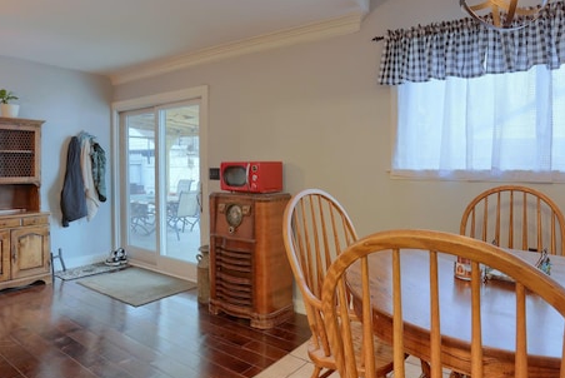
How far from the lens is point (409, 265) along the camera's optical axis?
1.44 metres

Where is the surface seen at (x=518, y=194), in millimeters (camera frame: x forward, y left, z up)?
(2066, -1412, -33)

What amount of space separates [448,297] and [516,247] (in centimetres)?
134

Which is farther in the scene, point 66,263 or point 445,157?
point 66,263

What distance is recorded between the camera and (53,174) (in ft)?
14.5

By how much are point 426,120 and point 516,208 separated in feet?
2.55

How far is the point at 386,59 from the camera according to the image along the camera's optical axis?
243 cm

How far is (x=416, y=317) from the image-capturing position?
0.97 metres

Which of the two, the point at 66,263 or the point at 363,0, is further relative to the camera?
the point at 66,263

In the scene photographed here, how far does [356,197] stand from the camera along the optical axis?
9.05 feet

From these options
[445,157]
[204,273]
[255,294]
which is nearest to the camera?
[445,157]

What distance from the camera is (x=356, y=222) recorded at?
9.09 feet

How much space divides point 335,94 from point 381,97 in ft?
1.31

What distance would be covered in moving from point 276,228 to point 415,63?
157 centimetres

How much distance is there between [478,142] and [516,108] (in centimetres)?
29

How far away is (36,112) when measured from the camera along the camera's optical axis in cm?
422

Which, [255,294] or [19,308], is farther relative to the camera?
[19,308]

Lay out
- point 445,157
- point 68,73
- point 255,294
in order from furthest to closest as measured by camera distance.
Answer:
point 68,73 > point 255,294 > point 445,157

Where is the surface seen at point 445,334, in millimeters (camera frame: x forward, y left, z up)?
(863, -390, -344)

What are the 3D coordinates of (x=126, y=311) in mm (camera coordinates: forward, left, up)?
(3248, 1254, -985)

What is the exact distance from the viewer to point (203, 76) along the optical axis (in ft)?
12.4

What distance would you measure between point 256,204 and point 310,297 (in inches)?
63.2

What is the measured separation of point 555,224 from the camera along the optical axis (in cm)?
190
